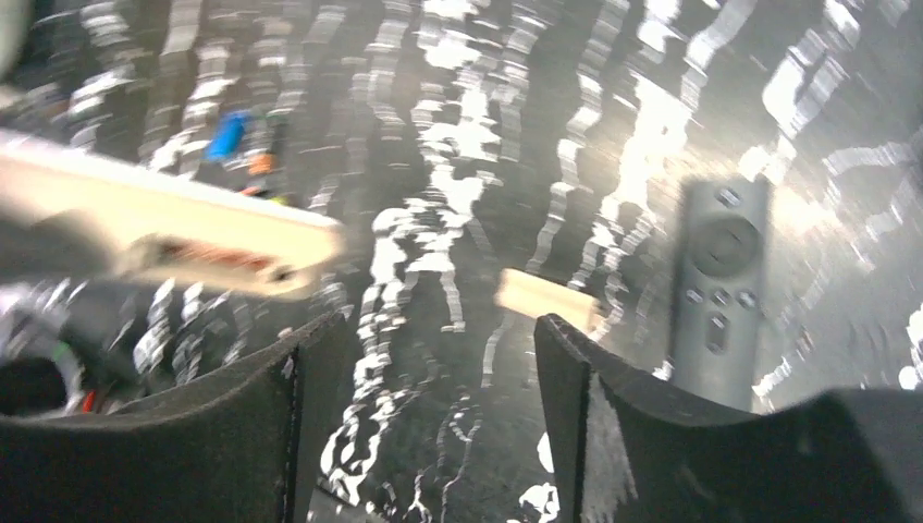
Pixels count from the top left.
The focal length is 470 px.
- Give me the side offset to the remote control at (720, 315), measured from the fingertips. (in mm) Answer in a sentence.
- It comes to 137 millimeters to the right.
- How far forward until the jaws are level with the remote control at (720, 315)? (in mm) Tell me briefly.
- Estimated 48 millimeters.
